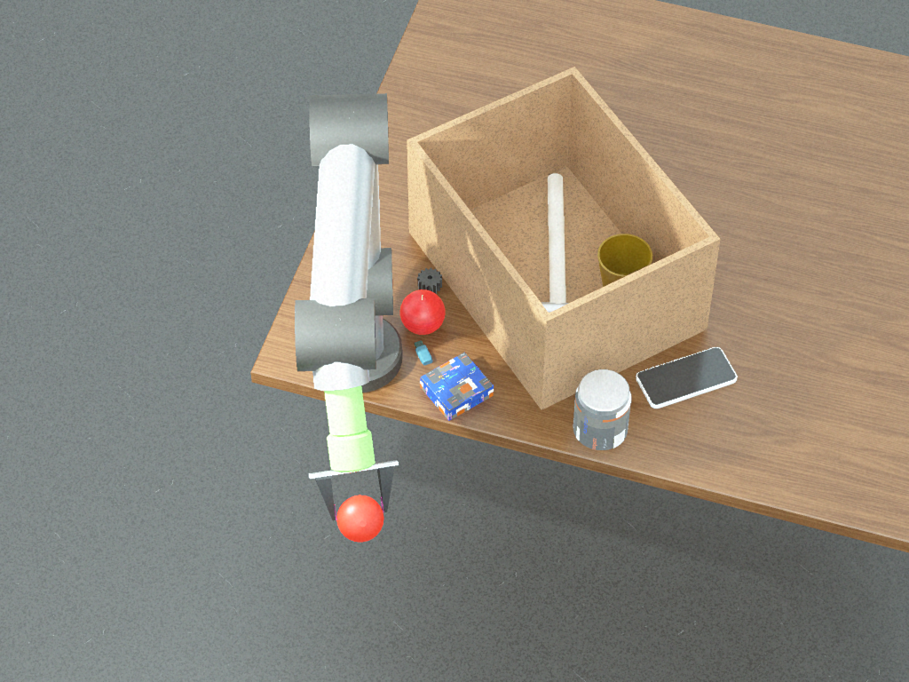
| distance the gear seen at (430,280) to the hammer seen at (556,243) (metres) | 0.21 |
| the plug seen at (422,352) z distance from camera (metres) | 3.57 |
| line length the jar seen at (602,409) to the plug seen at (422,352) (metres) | 0.33 |
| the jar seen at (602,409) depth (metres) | 3.39 |
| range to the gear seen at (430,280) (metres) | 3.64 |
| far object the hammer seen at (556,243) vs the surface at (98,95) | surface at (98,95) |
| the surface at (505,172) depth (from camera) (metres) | 3.72 |
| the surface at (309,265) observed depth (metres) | 3.68 |
